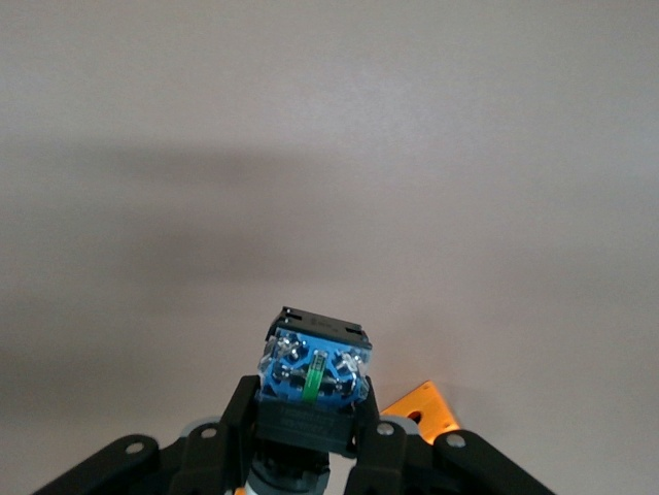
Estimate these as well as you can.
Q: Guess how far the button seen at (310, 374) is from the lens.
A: Approximately 125 millimeters.
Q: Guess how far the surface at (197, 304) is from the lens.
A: Approximately 401 millimeters.
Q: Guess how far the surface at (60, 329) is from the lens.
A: Approximately 396 millimeters.
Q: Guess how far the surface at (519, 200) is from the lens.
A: Approximately 400 millimeters.
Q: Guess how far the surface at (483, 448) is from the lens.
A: Approximately 104 millimeters.
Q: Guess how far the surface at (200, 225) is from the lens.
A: Approximately 380 millimeters.
